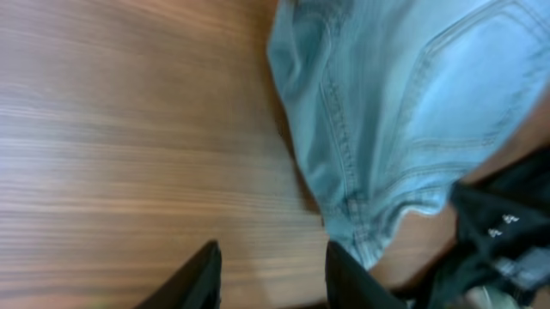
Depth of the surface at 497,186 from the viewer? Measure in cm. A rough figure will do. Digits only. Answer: 42
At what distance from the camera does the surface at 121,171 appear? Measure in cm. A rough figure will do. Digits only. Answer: 20
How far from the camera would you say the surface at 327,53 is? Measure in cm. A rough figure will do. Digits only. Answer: 18
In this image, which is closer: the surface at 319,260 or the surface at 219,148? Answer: surface at 219,148
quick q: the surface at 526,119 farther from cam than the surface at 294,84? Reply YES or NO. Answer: YES
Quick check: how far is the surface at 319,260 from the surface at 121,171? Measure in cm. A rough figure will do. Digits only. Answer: 27
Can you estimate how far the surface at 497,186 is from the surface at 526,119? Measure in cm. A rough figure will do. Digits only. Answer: 12
